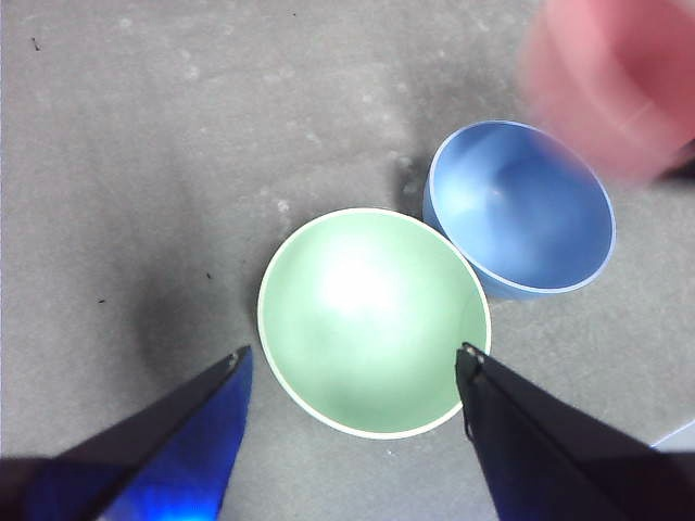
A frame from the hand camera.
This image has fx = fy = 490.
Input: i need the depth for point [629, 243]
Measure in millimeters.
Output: 472mm.
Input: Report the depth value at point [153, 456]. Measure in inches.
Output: 3.1in.
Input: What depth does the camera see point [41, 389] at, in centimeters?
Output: 32.8cm.
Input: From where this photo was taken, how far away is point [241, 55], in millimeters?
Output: 483mm.
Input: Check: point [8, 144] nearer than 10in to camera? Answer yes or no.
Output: No.
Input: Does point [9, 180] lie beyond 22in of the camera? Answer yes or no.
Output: No.
